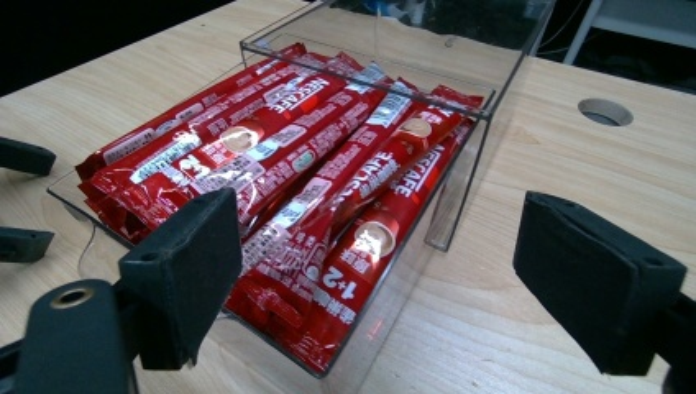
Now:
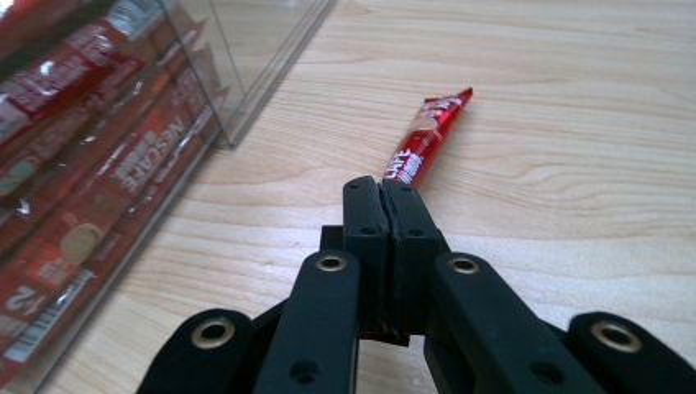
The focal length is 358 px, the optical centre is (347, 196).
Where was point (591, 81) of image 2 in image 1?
out of view
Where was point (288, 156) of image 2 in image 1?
[490, 269]
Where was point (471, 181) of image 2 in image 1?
hidden
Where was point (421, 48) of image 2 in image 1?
[587, 192]
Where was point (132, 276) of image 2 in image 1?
[385, 342]
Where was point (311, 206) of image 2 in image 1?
[515, 319]
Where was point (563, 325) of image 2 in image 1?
out of view
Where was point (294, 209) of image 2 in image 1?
[502, 318]
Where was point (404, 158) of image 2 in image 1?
hidden
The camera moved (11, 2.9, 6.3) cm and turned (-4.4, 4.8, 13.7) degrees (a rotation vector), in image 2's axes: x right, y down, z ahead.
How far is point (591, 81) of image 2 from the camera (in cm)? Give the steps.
Match in image 1: out of view, so can't triangulate
Depth by eye: about 19.4 cm
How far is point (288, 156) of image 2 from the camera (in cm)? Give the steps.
Match in image 1: (490, 269)
Lens distortion: small
Corrected for the turn = (490, 269) rotated by (4.4, -4.8, -13.7) degrees = (465, 208)
Parallax in x = 465 - 288 = 177 px
Pixels from centre = 465 - 347 = 118 px
Depth = (focal length * move right - pixels from centre * move ahead) / parallax = (358 * 11 - 118 * 6.3) / 177 = (3938 - 743.4) / 177 = 3194.6 / 177 = 18.0 cm
